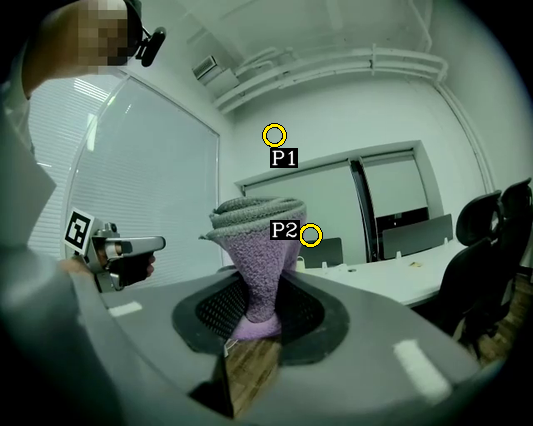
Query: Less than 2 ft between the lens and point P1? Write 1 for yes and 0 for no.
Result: 0
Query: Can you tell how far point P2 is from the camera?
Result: 4 ft
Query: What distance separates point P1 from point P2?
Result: 4 ft
